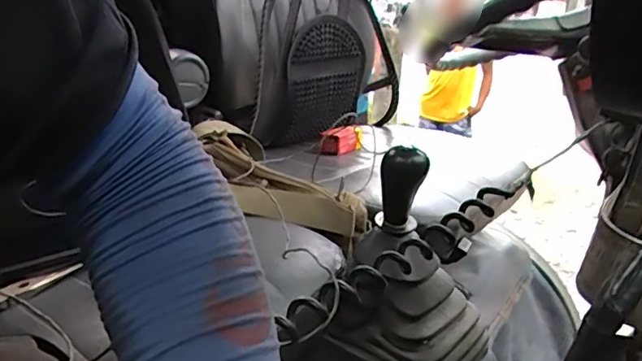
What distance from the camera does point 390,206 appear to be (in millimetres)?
553

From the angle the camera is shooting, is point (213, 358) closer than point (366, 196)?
Yes

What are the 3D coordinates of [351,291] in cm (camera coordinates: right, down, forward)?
(2.1, 7.7, 37.5)

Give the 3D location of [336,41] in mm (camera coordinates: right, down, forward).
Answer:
(30, -274, 1065)

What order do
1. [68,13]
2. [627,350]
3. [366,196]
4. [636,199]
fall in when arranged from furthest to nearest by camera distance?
[366,196]
[68,13]
[636,199]
[627,350]

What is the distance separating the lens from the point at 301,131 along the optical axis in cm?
104.0

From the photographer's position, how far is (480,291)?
3.073 ft

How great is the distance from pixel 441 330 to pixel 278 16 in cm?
70.0

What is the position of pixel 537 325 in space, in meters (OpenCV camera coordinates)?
(0.434, 0.291, 1.085)

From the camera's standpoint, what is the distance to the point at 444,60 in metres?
0.790

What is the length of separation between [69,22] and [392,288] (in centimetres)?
41.1

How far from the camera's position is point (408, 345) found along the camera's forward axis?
0.538 m

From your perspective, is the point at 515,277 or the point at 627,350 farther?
the point at 515,277

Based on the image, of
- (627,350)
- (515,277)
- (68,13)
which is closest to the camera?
(627,350)

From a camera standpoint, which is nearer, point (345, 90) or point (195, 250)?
point (195, 250)

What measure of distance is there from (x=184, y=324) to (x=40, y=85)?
12.0 centimetres

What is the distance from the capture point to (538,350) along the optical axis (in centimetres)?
107.9

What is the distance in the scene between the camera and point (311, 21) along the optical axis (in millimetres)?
1081

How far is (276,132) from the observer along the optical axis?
1.101 m

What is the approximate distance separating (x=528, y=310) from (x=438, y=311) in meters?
0.594

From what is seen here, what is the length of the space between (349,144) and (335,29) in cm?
22.4

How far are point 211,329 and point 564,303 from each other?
107.4 centimetres

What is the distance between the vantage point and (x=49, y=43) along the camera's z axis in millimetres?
227
